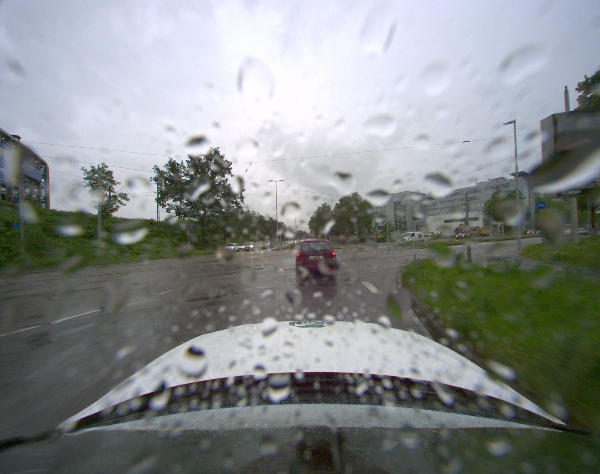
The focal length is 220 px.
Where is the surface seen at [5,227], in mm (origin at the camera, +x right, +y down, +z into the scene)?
(-26949, -708, 20253)

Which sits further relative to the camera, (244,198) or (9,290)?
(244,198)

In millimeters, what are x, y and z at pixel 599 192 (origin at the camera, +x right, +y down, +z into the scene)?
(9746, -1391, 7416)

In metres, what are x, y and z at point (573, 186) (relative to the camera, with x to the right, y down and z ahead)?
(9.23, -1.67, 7.68)

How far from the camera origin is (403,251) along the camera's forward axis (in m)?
19.4

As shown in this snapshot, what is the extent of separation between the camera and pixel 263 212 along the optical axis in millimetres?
33136

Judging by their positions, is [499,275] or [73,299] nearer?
[499,275]

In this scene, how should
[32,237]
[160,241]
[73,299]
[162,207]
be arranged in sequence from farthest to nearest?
1. [162,207]
2. [160,241]
3. [32,237]
4. [73,299]

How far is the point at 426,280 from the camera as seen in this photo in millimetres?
6105

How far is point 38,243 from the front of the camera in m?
19.6

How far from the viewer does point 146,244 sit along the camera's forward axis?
33.8 metres

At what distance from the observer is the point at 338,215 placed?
75513 millimetres

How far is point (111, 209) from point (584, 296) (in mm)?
40975

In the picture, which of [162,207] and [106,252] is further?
[162,207]

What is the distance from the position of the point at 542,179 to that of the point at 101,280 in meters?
18.1

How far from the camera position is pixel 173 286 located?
7810 millimetres

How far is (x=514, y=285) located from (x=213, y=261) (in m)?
16.9

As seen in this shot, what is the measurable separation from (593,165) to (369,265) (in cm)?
847

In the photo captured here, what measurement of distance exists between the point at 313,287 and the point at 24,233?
24840mm

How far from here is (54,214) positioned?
2746 cm

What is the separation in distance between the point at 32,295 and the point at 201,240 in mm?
46928

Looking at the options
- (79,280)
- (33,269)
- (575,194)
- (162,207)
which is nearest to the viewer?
(575,194)

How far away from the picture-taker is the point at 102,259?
70.6ft
